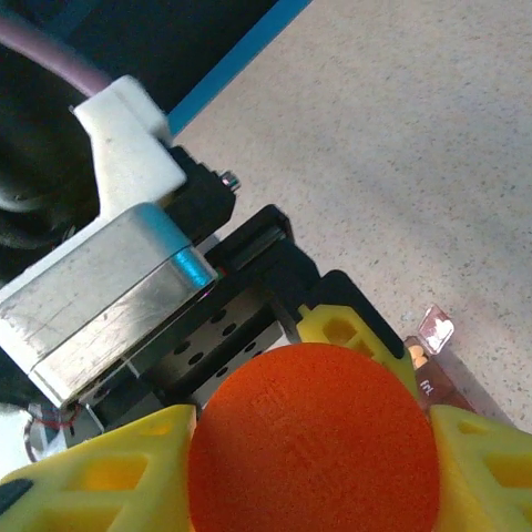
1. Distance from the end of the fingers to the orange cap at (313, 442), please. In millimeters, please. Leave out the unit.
17
